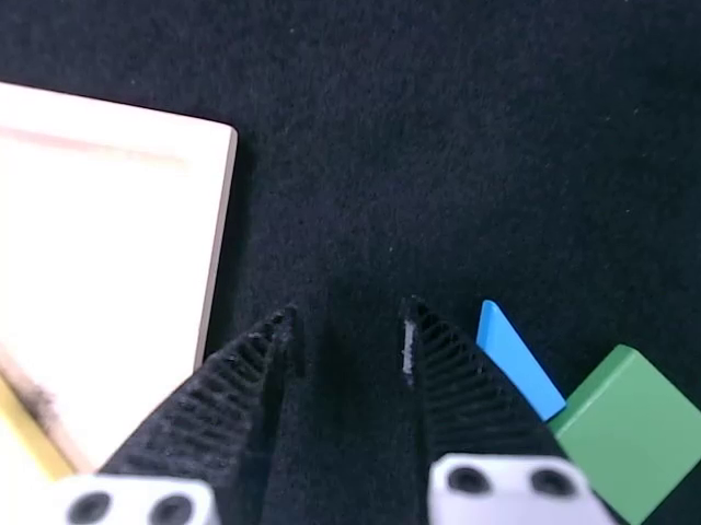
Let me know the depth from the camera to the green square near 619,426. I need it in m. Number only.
0.134

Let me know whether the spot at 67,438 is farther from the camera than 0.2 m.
No

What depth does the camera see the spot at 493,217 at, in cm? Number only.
13.9

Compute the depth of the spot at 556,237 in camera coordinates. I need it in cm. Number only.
14.0

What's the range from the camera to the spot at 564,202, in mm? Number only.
140

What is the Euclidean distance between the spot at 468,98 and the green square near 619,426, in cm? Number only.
9.8

